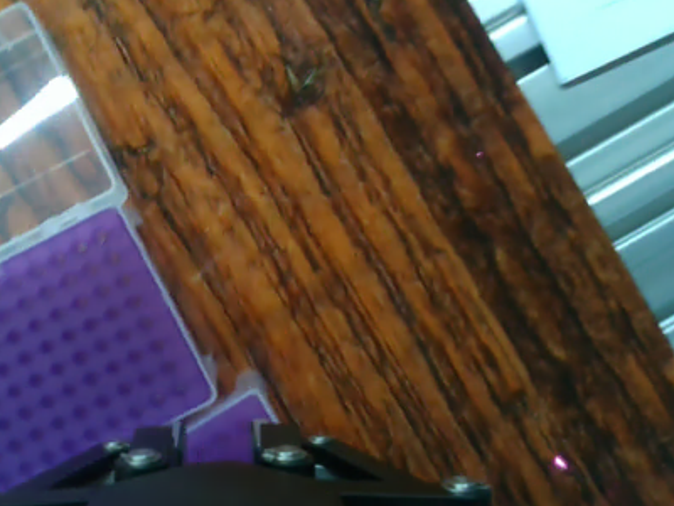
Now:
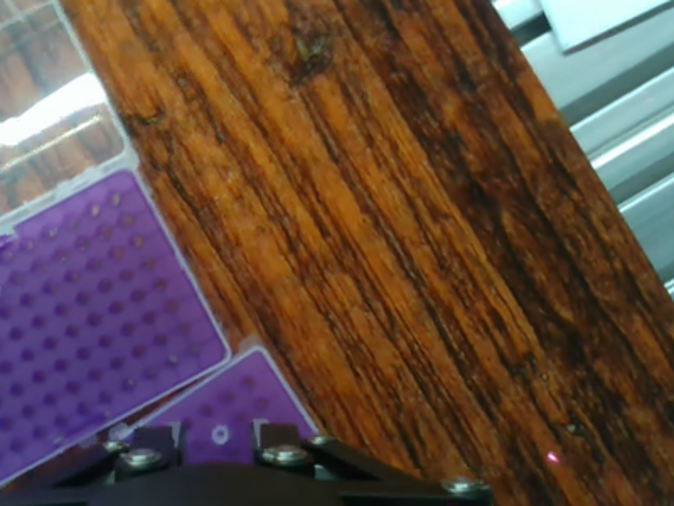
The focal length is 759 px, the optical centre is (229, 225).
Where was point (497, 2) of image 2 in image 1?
[493, 34]
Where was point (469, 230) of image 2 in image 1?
[462, 266]
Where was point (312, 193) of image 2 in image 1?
[303, 226]
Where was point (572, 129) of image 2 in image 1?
[568, 165]
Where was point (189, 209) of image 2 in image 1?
[179, 241]
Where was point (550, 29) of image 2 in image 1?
[547, 62]
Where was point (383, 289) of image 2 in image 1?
[373, 324]
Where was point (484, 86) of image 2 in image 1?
[478, 120]
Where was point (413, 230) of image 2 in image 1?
[405, 264]
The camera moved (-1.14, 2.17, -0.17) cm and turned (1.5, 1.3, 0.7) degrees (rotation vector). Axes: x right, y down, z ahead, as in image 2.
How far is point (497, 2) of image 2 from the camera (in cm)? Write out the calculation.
In image 1: (493, 34)
Lens distortion: small
With the camera's turn undone = (493, 34) rotated by (-1.5, -1.3, -0.7) degrees = (470, 53)
Shift in y = 53 − 2 = 51 px
Pixels from centre = 53 − 225 = -172 px
Depth = (focal length × move down − pixels from centre × move ahead) / shift = (759 × 2.17 − (-172) × (-0.17)) / 51 = (1647.03 − 29.24) / 51 = 1617.79 / 51 = 31.7 cm
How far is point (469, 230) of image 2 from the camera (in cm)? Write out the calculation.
In image 1: (462, 266)
Lens distortion: small
With the camera's turn undone = (462, 266) rotated by (-1.5, -1.3, -0.7) degrees = (444, 283)
Shift in y = 283 − 230 = 53 px
Pixels from centre = 283 − 225 = 58 px
Depth = (focal length × move down − pixels from centre × move ahead) / shift = (759 × 2.17 − 58 × (-0.17)) / 53 = (1647.03 − (-9.86)) / 53 = 1656.89 / 53 = 31.3 cm
